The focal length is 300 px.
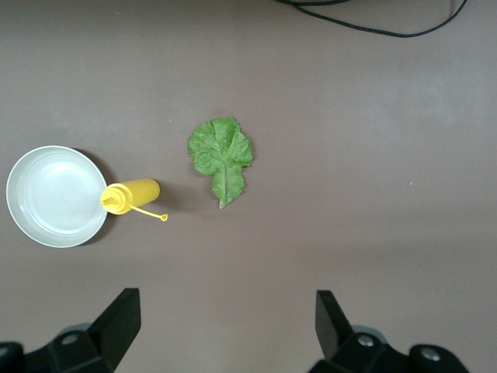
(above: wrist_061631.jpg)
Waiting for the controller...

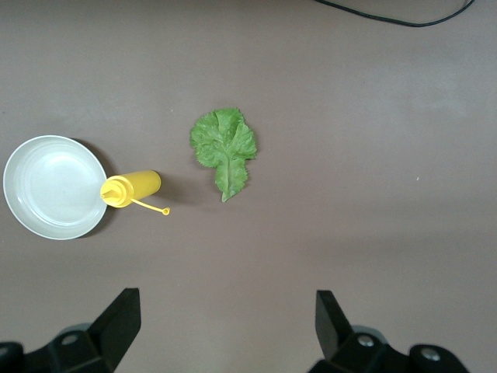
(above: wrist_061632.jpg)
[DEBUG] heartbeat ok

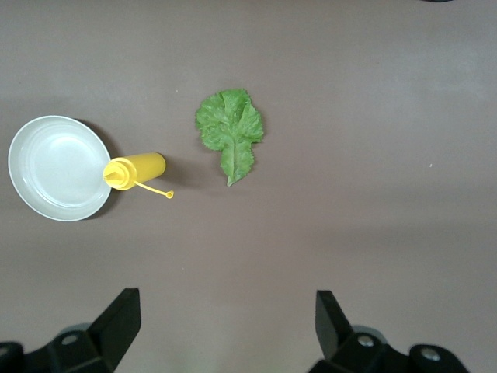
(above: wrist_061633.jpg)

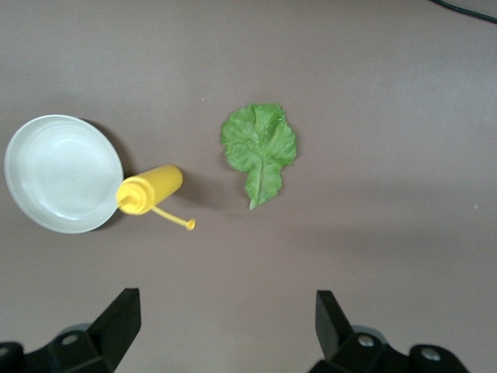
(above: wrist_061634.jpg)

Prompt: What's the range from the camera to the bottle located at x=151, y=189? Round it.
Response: 0.38 m

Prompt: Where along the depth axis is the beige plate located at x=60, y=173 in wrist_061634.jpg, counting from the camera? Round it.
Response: 0.51 m

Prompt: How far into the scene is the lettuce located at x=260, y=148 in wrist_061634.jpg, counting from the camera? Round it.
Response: 0.48 m

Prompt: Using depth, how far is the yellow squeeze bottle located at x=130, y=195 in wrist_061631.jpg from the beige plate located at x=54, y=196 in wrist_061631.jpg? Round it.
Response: 0.24 m

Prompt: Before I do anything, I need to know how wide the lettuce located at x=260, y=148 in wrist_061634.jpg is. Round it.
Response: 0.11 m

